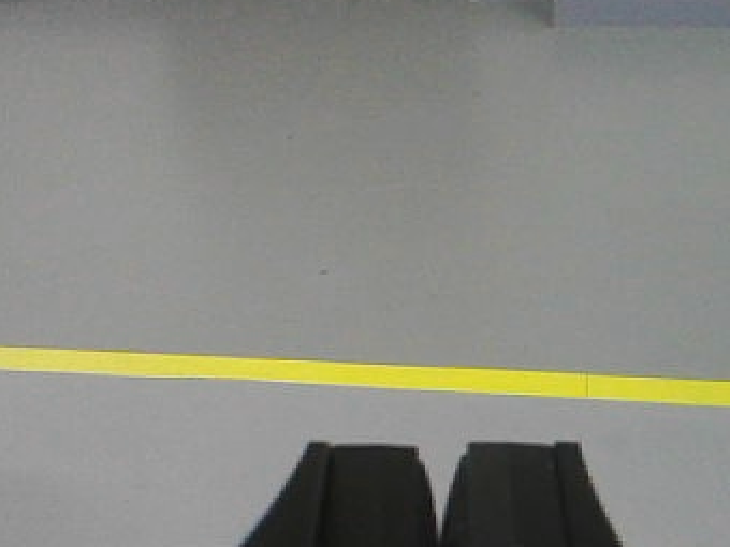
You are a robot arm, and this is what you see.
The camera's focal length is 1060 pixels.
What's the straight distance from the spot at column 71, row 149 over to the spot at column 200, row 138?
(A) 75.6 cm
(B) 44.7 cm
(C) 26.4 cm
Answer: (C) 26.4 cm
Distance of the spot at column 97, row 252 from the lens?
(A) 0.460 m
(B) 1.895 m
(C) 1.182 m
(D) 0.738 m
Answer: (B) 1.895 m
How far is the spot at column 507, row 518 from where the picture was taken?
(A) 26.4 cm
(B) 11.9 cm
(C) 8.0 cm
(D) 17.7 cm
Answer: (B) 11.9 cm
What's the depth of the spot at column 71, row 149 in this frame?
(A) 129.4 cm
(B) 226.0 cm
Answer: (B) 226.0 cm
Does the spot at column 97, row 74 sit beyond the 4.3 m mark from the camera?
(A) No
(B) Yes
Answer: (A) No
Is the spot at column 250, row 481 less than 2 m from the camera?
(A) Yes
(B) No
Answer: (A) Yes
